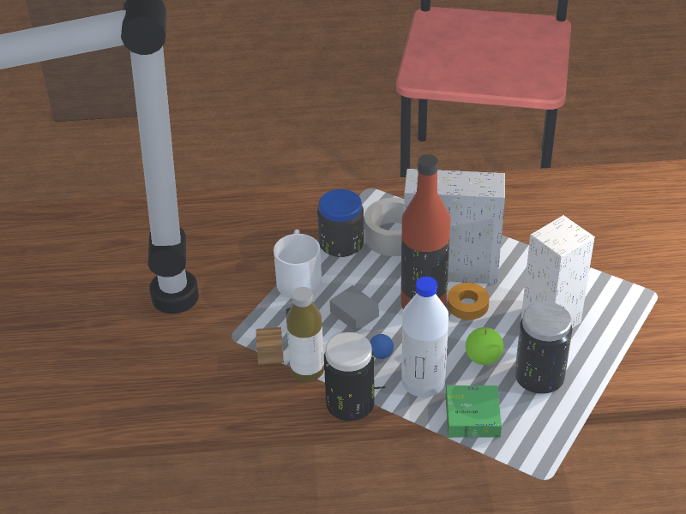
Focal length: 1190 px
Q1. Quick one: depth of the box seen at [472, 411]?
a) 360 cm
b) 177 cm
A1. b

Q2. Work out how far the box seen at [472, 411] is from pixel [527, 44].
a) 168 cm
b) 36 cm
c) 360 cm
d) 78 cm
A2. a

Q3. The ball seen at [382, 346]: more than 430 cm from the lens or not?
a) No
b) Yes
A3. a

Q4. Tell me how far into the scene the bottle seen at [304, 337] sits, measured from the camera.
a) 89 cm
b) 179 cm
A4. b

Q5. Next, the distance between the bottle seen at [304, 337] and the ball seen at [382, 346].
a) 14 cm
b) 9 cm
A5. a

